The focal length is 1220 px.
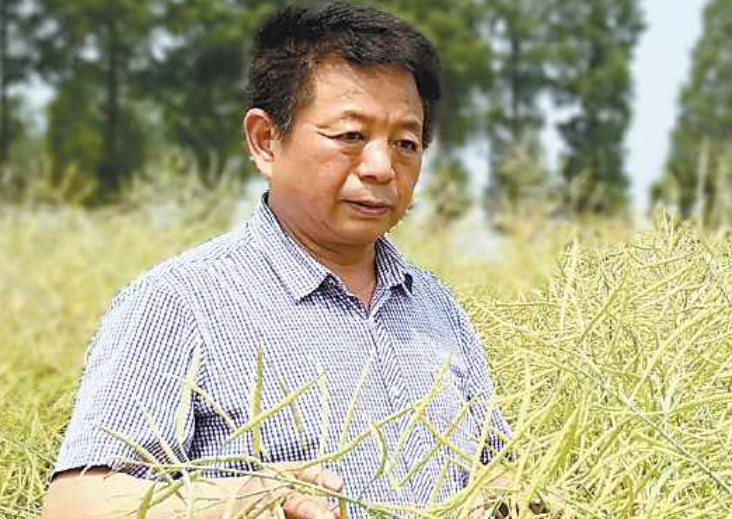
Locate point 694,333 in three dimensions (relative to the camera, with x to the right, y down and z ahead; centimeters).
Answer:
(27, 6, 100)

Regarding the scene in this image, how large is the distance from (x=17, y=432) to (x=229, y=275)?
55 cm

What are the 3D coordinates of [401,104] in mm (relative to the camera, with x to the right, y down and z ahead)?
(45, -195, 1535)

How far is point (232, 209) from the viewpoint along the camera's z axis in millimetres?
7242

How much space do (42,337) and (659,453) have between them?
10.9 feet

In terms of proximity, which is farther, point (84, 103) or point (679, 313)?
point (84, 103)

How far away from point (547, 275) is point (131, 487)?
50cm

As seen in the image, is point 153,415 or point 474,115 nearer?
point 153,415

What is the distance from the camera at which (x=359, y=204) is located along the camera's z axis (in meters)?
1.54

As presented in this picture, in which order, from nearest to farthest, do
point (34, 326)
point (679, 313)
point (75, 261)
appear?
point (679, 313) → point (34, 326) → point (75, 261)

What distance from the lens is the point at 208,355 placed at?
4.66 feet

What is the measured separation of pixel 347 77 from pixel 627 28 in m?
18.1

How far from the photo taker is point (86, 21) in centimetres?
1595

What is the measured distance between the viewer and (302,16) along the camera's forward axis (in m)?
1.61

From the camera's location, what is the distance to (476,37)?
1735 cm

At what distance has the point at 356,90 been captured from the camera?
152 centimetres

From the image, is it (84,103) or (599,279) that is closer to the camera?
(599,279)

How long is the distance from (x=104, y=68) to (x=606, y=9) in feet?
25.0

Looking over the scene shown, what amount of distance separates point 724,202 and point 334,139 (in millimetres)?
4102

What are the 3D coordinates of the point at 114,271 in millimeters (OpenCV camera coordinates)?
(-1057, 50, 5202)

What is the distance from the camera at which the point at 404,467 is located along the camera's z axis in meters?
1.40

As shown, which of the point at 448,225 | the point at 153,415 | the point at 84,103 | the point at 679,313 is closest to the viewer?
the point at 679,313

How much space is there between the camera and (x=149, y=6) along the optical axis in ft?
54.2
